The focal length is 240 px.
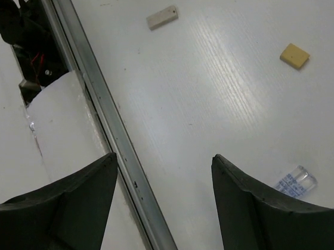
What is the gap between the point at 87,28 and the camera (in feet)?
1.539

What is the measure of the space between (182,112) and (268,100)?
133 millimetres

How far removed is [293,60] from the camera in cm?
32.3

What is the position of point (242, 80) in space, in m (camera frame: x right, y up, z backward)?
(0.115, 0.069, -0.356)

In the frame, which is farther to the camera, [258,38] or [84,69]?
[84,69]

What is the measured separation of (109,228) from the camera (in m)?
0.412

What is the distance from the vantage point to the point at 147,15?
1.387 feet

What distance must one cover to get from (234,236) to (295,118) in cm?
28.5

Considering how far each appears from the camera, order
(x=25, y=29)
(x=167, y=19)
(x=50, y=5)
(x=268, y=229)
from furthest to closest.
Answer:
1. (x=50, y=5)
2. (x=25, y=29)
3. (x=167, y=19)
4. (x=268, y=229)

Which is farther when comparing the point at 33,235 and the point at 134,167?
the point at 134,167

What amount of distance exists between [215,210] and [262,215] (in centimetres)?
31.4

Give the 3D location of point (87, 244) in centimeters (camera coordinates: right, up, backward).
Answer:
(-3.4, -5.2, -10.0)

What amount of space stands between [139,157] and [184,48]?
0.665 feet

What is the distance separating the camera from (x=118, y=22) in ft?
1.457

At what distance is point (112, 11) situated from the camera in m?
0.451

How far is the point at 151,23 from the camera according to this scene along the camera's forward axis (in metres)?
0.408

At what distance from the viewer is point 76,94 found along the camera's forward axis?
45.8 cm
